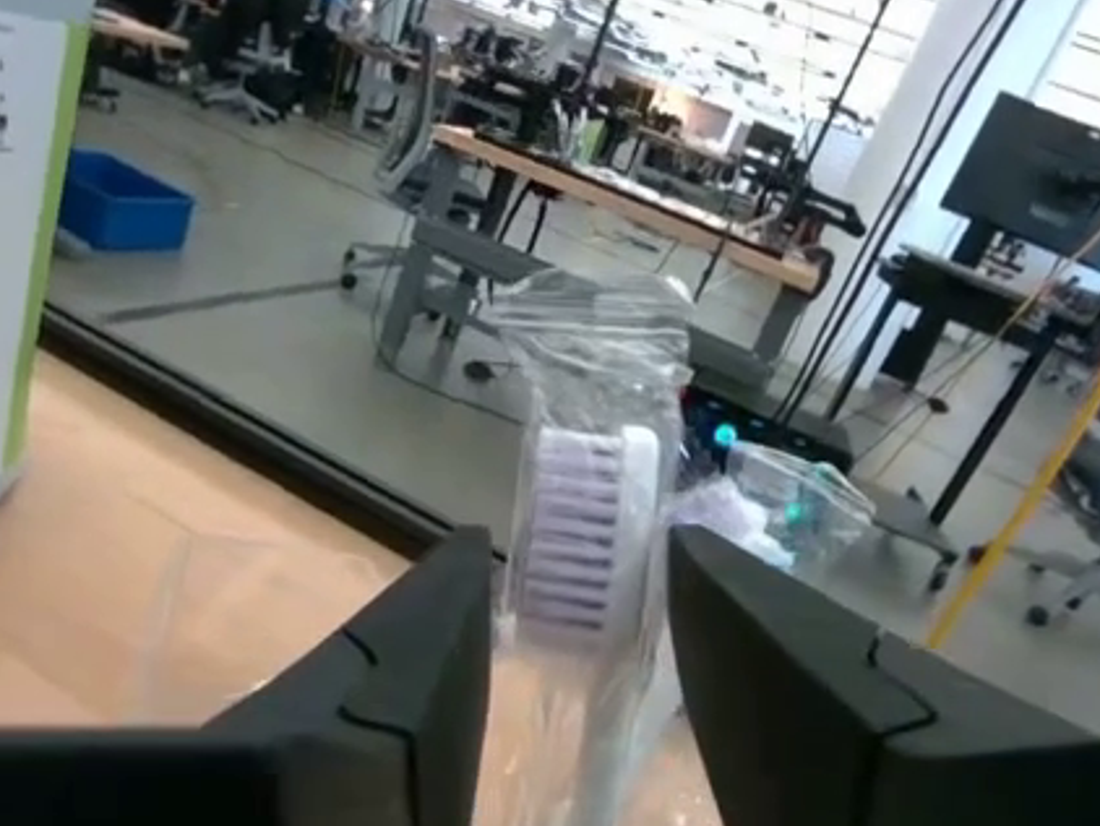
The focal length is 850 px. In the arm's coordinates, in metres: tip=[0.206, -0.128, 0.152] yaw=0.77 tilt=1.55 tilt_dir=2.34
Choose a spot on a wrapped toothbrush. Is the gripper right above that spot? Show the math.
Wrapped toothbrush: at (587, 527)
Where the gripper would land: (573, 563)
Error right in the picture ~ 0.001 m
Error up in the picture ~ 0.004 m
Picture right, in the arm's axes = (cos(yaw), sin(yaw)) = (cos(0.77), sin(0.77)) = (0.718, 0.696)
Picture up, in the arm's axes = (-sin(yaw), cos(yaw)) = (-0.696, 0.718)
Move = error right * picture right + error up * picture up = 0.001 * (0.718, 0.696) + 0.004 * (-0.696, 0.718) = (-0.002, 0.004) m
Goal = tip + move = (0.206, -0.128) + (-0.002, 0.004) = (0.204, -0.124) m
Length of the move = sqrt((-0.002)**2 + 0.004**2) = 0.004 m
Lined up (within 0.02 m)? 0.004 < 0.02, so yes
